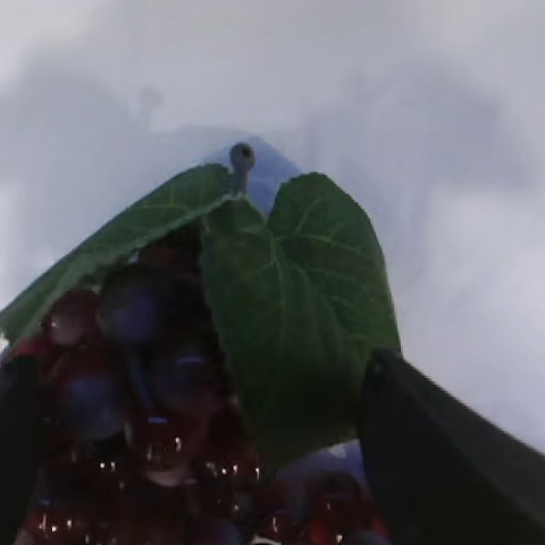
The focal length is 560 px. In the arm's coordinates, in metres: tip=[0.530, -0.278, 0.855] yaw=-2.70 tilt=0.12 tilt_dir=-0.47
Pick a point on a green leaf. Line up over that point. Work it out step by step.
Green leaf: at (285, 346)
Spot straight below the gripper: (197, 367)
Offset right in the picture ≈ 0.017 m
Offset up in the picture ≈ 0.011 m
Picture right, in the arm's axes = (cos(yaw), sin(yaw)) = (cos(-2.70), sin(-2.70)) = (-0.904, -0.427)
Picture up, in the arm's axes = (-sin(yaw), cos(yaw)) = (0.427, -0.904)
Move = offset right × picture right + offset up × picture up = 0.017 × (-0.904, -0.427) + 0.011 × (0.427, -0.904) = (-0.011, -0.017) m
New position = tip + move = (0.530, -0.278) + (-0.011, -0.017) = (0.519, -0.295) m
Length of the move = √((-0.011)² + (-0.017)²) = 0.02025 m
Lined up before moving (within 0.02 m)? 0.02025 ≥ 0.02, so no
